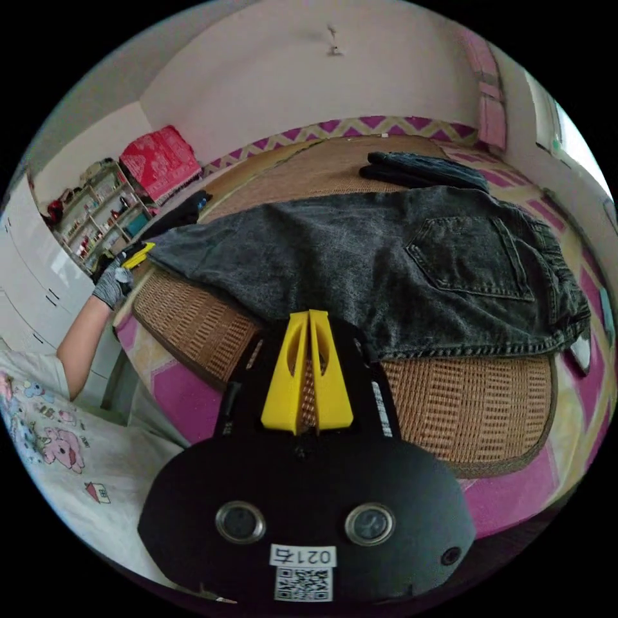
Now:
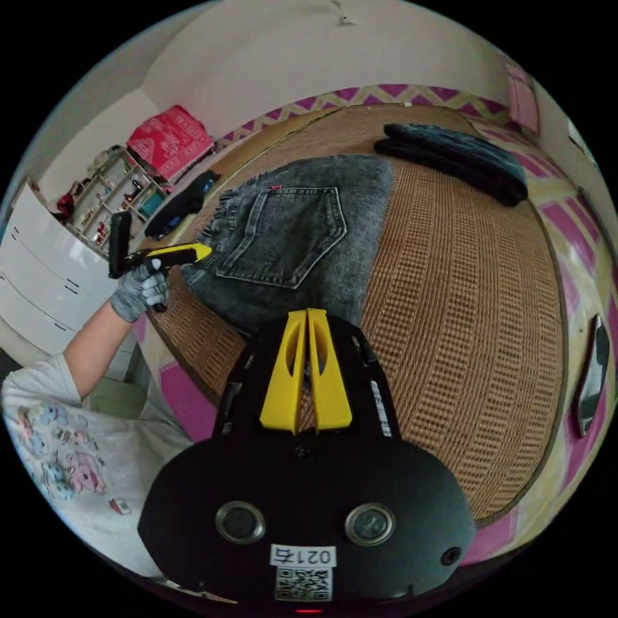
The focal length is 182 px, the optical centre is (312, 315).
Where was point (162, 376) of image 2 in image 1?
[155, 380]
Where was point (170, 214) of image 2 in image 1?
[164, 226]
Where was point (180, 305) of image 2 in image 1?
[179, 306]
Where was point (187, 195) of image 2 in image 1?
[182, 210]
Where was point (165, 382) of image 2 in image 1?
[158, 386]
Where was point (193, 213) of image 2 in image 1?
[187, 227]
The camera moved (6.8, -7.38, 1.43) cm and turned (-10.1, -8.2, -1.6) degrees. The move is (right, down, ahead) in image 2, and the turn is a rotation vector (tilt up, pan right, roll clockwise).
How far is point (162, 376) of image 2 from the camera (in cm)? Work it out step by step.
Match in image 1: (155, 380)
Lens distortion: too large to triangulate
Depth ≈ 32.8 cm
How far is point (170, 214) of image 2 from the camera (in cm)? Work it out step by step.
Match in image 1: (164, 226)
Lens distortion: too large to triangulate
Depth ≈ 64.5 cm
